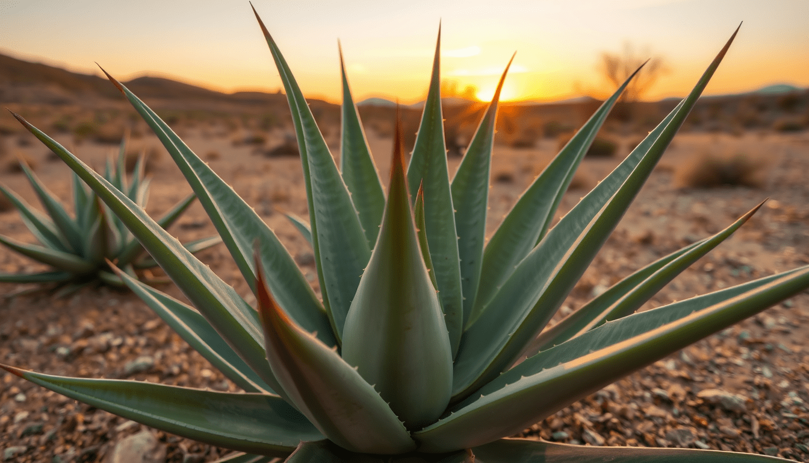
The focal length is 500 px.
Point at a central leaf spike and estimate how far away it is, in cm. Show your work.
Position in the image: (400, 314)
Endpoints: (398, 117), (410, 427)
Size in pixels = √((410 - 398)² + (427 - 117)²) = 310 px
Physical size ≈ 30.7 cm
Depth = focal length · physical size / size in pixels = 500 · 30.7 / 310 = 49.5 cm
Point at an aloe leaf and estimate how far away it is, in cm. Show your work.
Position in the image: (560, 260)
Endpoints: (453, 396), (735, 32)
Size in pixels = √((735 - 453)² + (396 - 32)²) = 460 px
Physical size ≈ 56.8 cm
Depth = focal length · physical size / size in pixels = 500 · 56.8 / 460 = 61.7 cm
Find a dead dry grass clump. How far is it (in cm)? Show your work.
Position in the image: (722, 171)
Endpoints: (675, 173), (768, 169)
Size in pixels = √((768 - 675)² + (173 - 169)²) = 93 px
Physical size ≈ 61.5 cm
Depth = focal length · physical size / size in pixels = 500 · 61.5 / 93 = 330.6 cm
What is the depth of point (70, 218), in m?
1.531
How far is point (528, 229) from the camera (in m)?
0.744
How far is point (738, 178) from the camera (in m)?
3.240
